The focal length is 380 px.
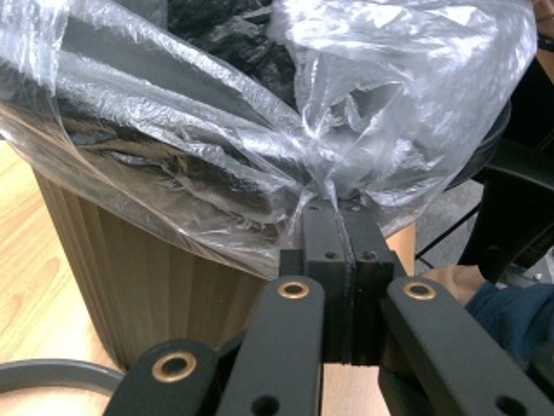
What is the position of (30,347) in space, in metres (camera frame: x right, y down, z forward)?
(-0.191, 0.108, 0.302)

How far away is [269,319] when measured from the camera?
0.208ft

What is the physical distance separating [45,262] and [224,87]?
0.323 metres

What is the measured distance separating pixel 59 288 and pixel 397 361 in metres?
0.343

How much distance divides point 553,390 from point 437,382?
15 mm

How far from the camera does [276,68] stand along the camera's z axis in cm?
14.4

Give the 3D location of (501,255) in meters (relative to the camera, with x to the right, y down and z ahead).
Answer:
(0.315, 0.067, 0.507)

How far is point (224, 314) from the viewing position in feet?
0.643

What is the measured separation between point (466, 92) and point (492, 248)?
1.519ft

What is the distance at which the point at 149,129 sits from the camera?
0.308 feet

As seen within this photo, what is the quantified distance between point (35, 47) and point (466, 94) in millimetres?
126

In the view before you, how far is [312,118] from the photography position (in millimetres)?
112

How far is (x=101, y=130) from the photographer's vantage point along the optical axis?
0.094 meters

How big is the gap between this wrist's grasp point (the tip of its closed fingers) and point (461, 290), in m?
0.406

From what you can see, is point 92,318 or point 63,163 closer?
point 63,163

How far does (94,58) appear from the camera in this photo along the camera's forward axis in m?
0.100

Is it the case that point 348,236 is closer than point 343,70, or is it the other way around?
point 348,236

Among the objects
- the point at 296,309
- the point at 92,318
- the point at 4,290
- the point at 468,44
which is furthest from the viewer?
the point at 4,290

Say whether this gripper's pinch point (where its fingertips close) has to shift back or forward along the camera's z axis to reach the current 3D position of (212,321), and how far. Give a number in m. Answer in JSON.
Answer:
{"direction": "forward", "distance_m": 0.090}

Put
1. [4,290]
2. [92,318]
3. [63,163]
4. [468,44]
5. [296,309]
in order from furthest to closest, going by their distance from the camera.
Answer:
[4,290] → [92,318] → [468,44] → [63,163] → [296,309]

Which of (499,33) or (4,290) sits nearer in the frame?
(499,33)

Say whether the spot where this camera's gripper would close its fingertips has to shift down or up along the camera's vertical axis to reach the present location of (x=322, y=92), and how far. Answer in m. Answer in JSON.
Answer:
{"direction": "up", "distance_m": 0.044}

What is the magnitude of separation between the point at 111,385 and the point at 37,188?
9.19 inches

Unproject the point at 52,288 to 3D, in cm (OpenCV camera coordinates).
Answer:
(-19.5, 7.0, 33.7)

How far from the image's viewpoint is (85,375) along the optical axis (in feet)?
0.940

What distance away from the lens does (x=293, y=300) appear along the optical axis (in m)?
0.068

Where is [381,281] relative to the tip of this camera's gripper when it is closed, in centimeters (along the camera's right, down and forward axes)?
(0.6, 0.8, -3.4)
